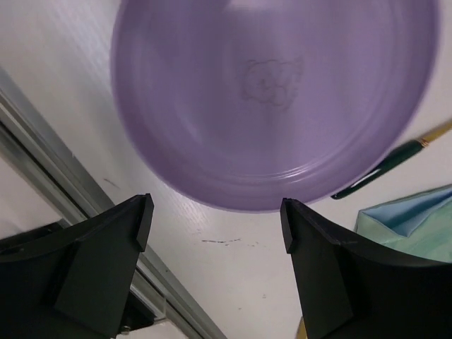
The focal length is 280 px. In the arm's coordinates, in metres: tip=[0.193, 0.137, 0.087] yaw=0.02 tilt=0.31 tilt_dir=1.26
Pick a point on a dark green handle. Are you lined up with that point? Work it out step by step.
Dark green handle: at (404, 152)
Going straight down, the gripper lands at: (208, 139)
Gap right in the image: about 0.162 m
Gap up in the image: about -0.017 m
Image right, in the arm's axes = (cos(yaw), sin(yaw)) = (cos(0.02), sin(0.02)) = (1.000, 0.020)
Image up, in the arm's axes = (-sin(yaw), cos(yaw)) = (-0.020, 1.000)
Move = gap right * image right + gap up * image up = 0.162 * (1.000, 0.020) + (-0.017) * (-0.020, 1.000) = (0.162, -0.014) m
New position = tip + move = (0.193, 0.137) + (0.162, -0.014) = (0.355, 0.123) m
Distance to move = sqrt(0.162^2 + (-0.014)^2) = 0.163 m
Lined up (within 0.02 m)? 0.163 >= 0.02, so no
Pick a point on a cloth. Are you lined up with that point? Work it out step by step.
Cloth: at (412, 225)
Going straight down, the gripper lands at: (208, 139)
Gap right in the image: about 0.187 m
Gap up in the image: about -0.089 m
Image right, in the arm's axes = (cos(yaw), sin(yaw)) = (cos(0.02), sin(0.02)) = (1.000, 0.020)
Image up, in the arm's axes = (-sin(yaw), cos(yaw)) = (-0.020, 1.000)
Move = gap right * image right + gap up * image up = 0.187 * (1.000, 0.020) + (-0.089) * (-0.020, 1.000) = (0.189, -0.085) m
New position = tip + move = (0.193, 0.137) + (0.189, -0.085) = (0.382, 0.052) m
Distance to move = sqrt(0.189^2 + (-0.085)^2) = 0.207 m
Lined up (within 0.02 m)? 0.207 >= 0.02, so no
